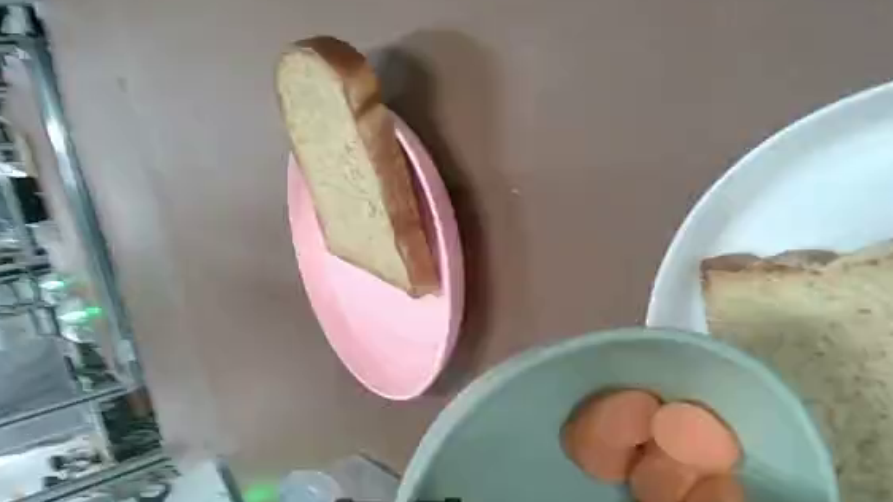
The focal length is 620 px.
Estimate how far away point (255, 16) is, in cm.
48.3
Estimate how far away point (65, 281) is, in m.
3.182
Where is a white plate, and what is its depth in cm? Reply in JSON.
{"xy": [847, 180], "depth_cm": 17.7}
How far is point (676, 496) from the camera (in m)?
0.176
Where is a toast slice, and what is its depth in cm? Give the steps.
Pixel: (348, 156)
Edges: (312, 39), (389, 281)
Apparent span = sqrt((389 - 312)^2 + (281 - 39)^2) = 254 px
True span: about 13.7 cm
Depth = focal length * true span / apparent span = 620 * 13.7 / 254 = 33.4 cm
